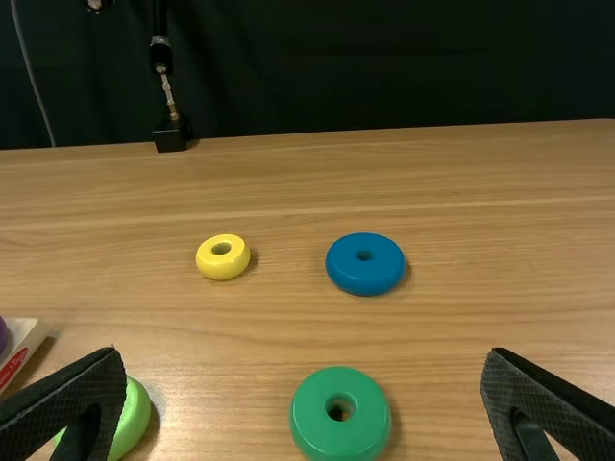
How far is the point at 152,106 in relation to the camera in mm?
702

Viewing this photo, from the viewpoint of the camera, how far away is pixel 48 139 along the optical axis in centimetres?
72.3

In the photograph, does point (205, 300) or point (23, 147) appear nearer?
point (205, 300)

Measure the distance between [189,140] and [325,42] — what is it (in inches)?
11.03

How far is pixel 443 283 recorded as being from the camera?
1.028ft

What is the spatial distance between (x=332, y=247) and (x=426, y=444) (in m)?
0.167

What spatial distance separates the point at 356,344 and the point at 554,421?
8.21 inches

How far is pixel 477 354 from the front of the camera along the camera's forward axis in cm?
25.6

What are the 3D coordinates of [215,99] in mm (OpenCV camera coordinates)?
(-160, -248, 695)

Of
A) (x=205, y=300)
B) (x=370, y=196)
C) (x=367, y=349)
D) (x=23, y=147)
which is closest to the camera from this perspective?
(x=367, y=349)

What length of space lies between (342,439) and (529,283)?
0.690 feet

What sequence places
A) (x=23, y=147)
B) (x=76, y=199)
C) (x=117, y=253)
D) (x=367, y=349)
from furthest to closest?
(x=23, y=147)
(x=76, y=199)
(x=117, y=253)
(x=367, y=349)

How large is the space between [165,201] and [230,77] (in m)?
0.324

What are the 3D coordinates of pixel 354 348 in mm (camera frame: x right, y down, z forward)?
(38, 84, 268)

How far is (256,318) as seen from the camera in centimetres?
29.6

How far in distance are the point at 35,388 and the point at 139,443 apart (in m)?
0.187

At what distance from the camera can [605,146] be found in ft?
1.630

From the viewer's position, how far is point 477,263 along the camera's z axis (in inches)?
12.97

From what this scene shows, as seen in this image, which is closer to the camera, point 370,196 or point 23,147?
point 370,196

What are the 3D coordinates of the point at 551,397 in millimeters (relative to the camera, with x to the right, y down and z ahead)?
(46, 30, 68)

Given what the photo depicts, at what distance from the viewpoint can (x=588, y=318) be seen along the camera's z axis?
274 millimetres

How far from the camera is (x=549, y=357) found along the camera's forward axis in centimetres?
25.0

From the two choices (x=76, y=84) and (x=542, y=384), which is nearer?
(x=542, y=384)
